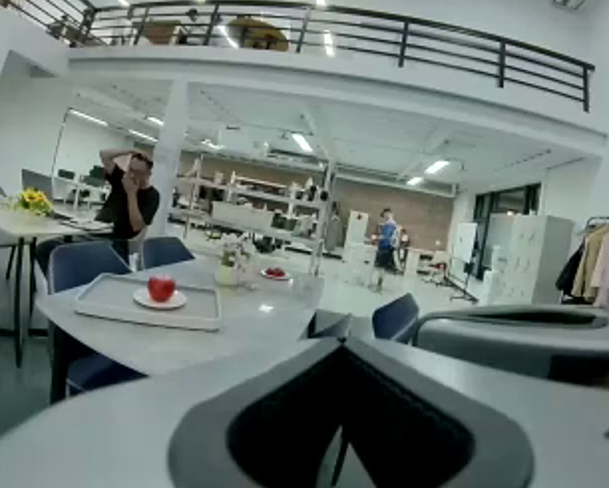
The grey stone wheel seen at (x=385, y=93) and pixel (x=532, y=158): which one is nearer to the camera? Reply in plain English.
I can't see the grey stone wheel here.
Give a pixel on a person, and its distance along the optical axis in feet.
(x=126, y=194), 6.9 ft
